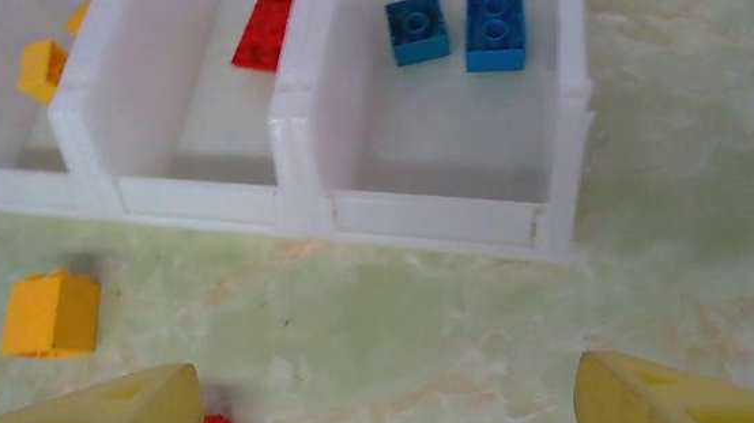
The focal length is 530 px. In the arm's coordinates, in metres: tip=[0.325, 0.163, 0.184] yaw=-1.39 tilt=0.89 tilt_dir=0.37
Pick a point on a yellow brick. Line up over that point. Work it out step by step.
Yellow brick: pixel (52, 313)
Where the gripper would land: (471, 402)
Gap right in the picture ≈ -0.210 m
Gap up in the picture ≈ 0.047 m
Picture right, in the arm's axes = (cos(yaw), sin(yaw)) = (cos(-1.39), sin(-1.39)) = (0.180, -0.984)
Picture up, in the arm's axes = (-sin(yaw), cos(yaw)) = (0.984, 0.180)
Move = gap right * picture right + gap up * picture up = -0.210 * (0.180, -0.984) + 0.047 * (0.984, 0.180) = (0.008, 0.215) m
Goal = tip + move = (0.325, 0.163) + (0.008, 0.215) = (0.333, 0.378) m
Length of the move = sqrt(0.008^2 + 0.215^2) = 0.215 m
Lined up before moving (within 0.02 m)? 0.215 >= 0.02, so no
